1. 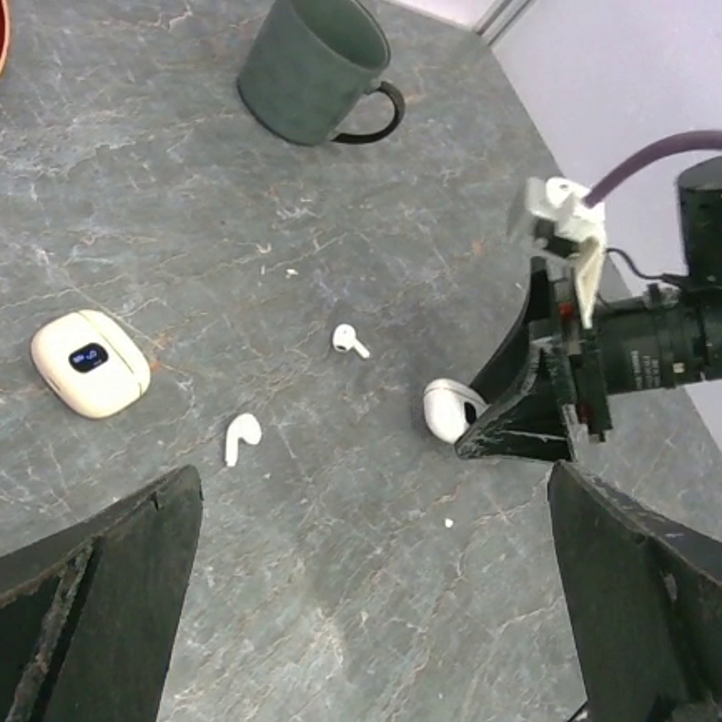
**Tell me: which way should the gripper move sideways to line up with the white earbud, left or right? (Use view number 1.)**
Left

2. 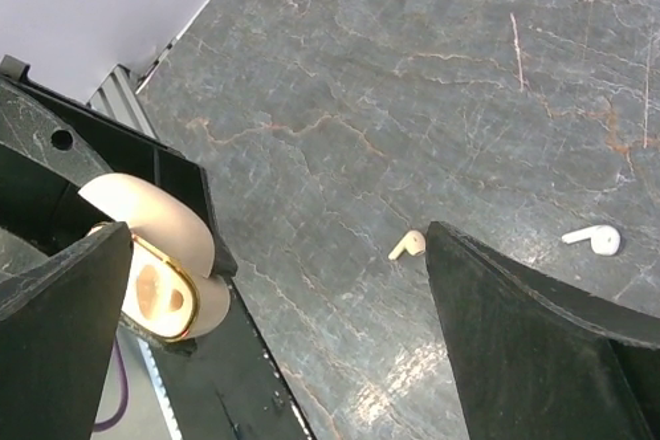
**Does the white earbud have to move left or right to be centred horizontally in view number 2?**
Left

